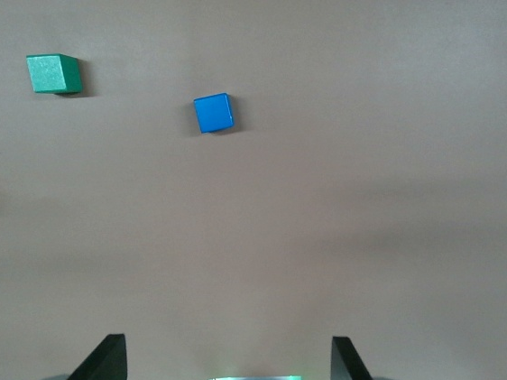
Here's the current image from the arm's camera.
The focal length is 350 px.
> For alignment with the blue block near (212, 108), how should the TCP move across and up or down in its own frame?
Left by 50 millimetres / up by 179 millimetres
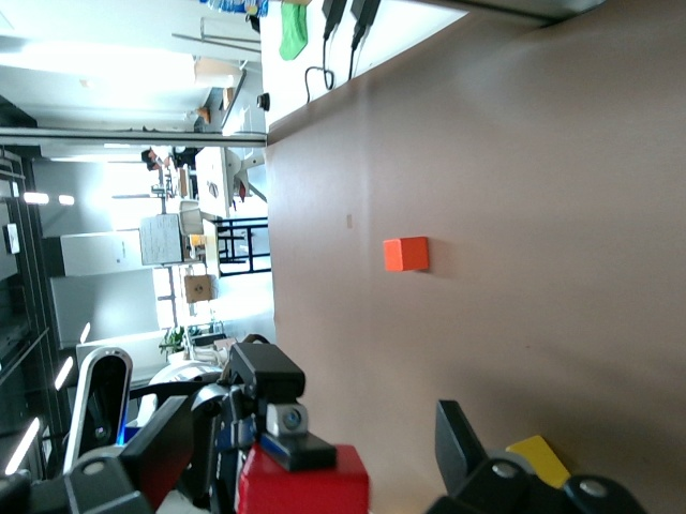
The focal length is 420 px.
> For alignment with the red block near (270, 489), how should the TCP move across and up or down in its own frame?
Left by 26 millimetres / down by 61 millimetres
